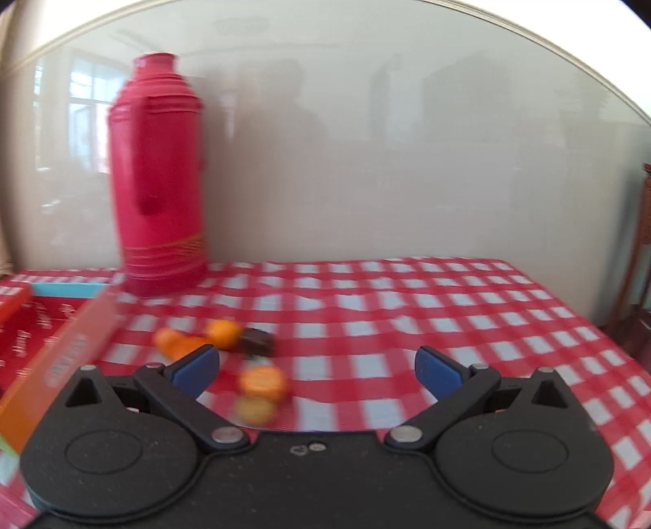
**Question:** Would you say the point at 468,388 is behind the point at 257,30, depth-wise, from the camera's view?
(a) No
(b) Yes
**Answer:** (a) No

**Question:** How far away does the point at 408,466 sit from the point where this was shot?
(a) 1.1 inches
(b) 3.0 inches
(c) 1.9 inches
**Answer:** (c) 1.9 inches

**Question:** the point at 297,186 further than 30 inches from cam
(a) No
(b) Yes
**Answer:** (a) No

